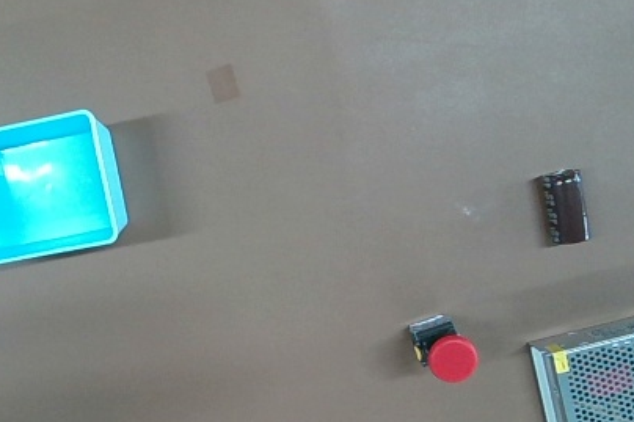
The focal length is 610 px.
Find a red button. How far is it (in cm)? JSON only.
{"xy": [452, 358], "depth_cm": 48.1}
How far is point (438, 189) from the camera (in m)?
0.540
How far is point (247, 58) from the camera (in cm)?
53.6
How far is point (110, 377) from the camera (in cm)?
57.5
